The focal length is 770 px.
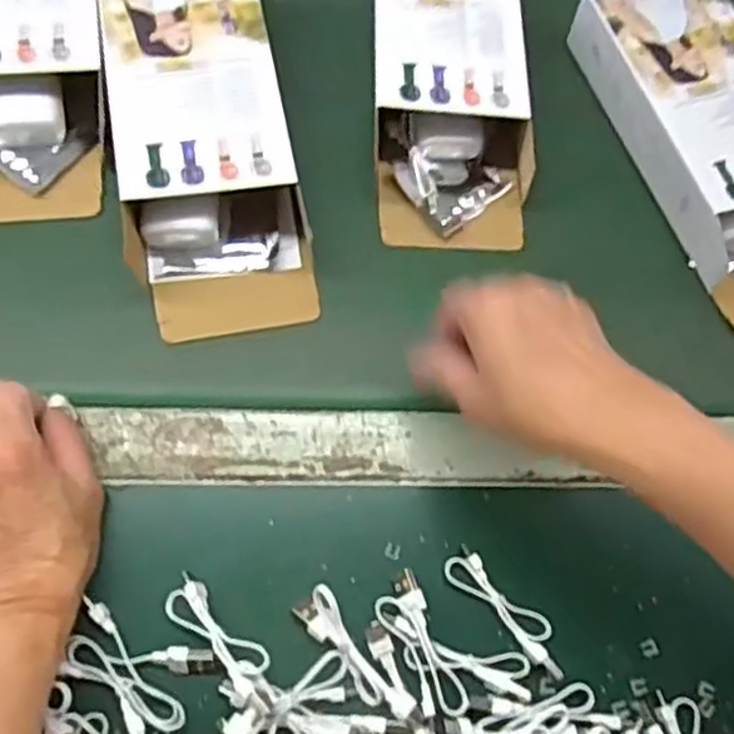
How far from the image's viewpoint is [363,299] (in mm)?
471

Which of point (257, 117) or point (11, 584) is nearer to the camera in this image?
point (11, 584)

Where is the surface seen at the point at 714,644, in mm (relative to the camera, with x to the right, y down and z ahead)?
(185, 148, 404)

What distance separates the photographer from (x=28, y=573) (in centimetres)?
35.6

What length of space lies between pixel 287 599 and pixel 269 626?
16 mm

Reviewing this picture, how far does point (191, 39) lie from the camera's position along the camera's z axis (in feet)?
1.54

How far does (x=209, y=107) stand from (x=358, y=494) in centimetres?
23.9

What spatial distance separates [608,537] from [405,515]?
11.3 centimetres

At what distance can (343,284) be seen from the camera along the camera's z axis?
1.562 ft

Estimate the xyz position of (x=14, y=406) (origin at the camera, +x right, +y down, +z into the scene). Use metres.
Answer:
(-0.167, 0.019, 0.376)

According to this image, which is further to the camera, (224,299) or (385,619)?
(224,299)

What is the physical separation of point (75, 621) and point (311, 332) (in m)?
0.20

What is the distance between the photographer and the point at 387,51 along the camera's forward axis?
48.3 centimetres

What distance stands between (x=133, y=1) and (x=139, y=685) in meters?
0.39

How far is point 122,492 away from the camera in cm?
41.0

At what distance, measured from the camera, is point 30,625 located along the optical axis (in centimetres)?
34.2

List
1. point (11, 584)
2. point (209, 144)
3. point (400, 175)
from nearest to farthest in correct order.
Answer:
point (11, 584) < point (209, 144) < point (400, 175)

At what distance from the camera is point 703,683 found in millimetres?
399

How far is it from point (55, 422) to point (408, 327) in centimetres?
20.0

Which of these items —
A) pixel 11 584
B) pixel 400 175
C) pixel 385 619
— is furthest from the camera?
pixel 400 175

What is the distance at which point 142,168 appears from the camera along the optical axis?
43.5 cm

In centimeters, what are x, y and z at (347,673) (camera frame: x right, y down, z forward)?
(-0.9, 15.1, 38.3)

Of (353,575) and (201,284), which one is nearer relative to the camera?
(353,575)
